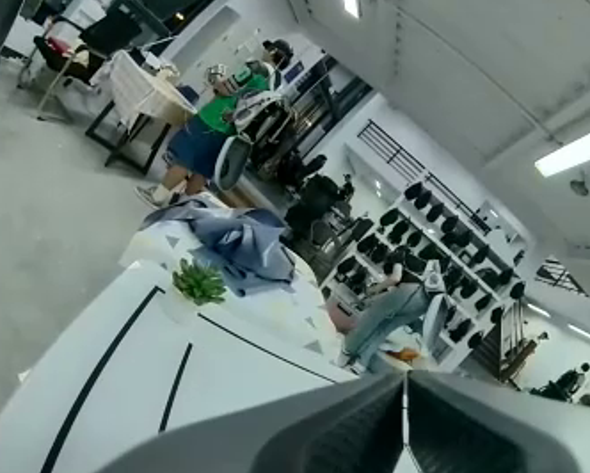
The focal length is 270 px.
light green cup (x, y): no light green cup in this image
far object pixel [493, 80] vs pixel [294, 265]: pixel [493, 80]
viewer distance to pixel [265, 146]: 5.7 meters
